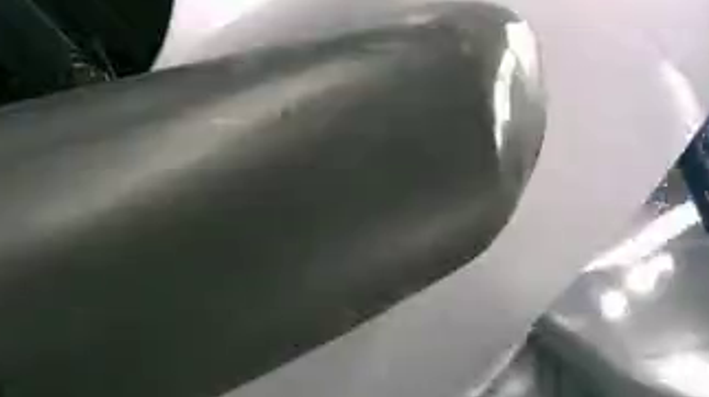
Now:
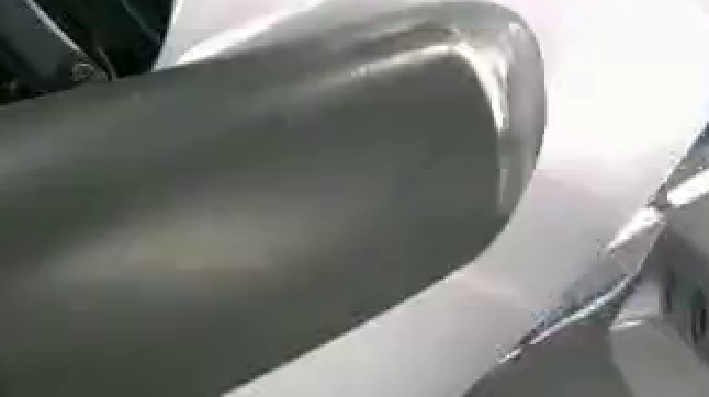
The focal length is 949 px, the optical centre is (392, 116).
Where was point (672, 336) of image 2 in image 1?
out of view
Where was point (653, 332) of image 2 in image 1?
out of view
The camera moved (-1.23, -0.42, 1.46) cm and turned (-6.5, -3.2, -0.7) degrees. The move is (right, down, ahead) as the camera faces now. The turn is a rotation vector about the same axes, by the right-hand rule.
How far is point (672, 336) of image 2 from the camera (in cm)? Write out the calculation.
Match in image 1: out of view, so can't triangulate
Depth ≈ 16.3 cm
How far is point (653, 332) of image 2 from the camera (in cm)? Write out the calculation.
Match in image 1: out of view, so can't triangulate
Depth ≈ 16.7 cm
